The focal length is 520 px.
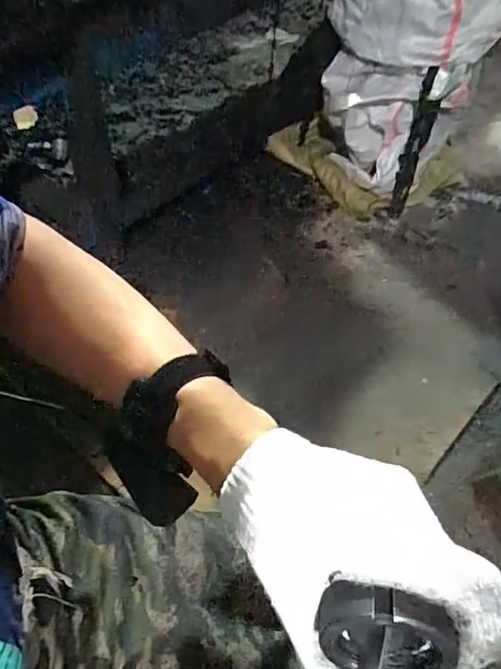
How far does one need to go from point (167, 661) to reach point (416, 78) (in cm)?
143.4

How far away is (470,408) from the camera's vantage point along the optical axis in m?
1.252

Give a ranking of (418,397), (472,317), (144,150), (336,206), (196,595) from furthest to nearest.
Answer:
(144,150) → (336,206) → (472,317) → (418,397) → (196,595)

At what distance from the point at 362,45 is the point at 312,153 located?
0.344 m

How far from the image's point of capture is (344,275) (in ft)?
5.214

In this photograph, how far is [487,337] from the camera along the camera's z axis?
1418 mm

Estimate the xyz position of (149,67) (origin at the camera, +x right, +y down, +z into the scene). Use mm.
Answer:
(-356, -924, 1886)

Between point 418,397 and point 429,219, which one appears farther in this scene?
point 429,219

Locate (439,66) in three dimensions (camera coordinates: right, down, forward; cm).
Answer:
(46.1, -65.1, 135.8)

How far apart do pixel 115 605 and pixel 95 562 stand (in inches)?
1.75

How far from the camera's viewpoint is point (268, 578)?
0.251 metres

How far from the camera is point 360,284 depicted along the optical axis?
155.9 cm

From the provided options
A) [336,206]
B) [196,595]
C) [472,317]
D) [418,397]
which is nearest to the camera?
[196,595]

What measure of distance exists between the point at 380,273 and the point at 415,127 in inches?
15.67

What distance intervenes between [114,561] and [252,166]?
1478 millimetres

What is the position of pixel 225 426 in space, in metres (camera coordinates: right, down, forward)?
(-0.014, 0.051, 0.281)

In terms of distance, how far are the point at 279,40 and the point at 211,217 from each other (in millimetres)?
967

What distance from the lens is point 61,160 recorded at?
1720mm

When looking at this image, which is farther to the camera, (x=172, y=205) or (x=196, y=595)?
(x=172, y=205)

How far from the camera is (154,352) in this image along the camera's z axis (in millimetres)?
328

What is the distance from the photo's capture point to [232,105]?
2.026 meters

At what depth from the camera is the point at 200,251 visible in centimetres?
174.9
